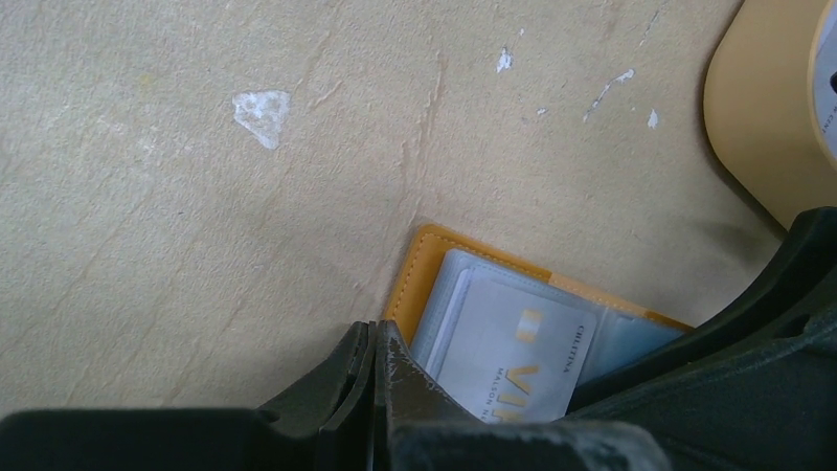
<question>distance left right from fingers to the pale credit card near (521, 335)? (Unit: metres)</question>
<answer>Right by 0.049 m</answer>
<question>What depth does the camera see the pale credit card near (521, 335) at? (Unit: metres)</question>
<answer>0.152 m</answer>
